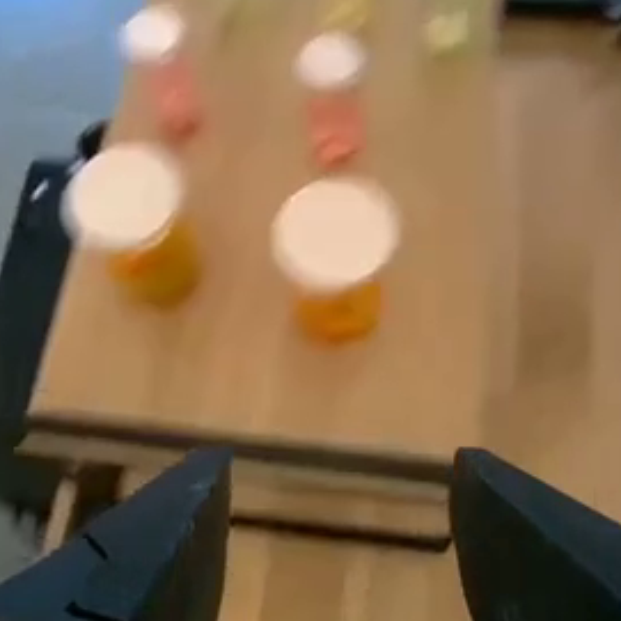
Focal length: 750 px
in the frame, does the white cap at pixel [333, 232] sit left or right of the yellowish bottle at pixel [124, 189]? right
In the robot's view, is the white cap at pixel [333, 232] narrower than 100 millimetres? Yes.
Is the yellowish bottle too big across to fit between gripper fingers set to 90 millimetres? No.
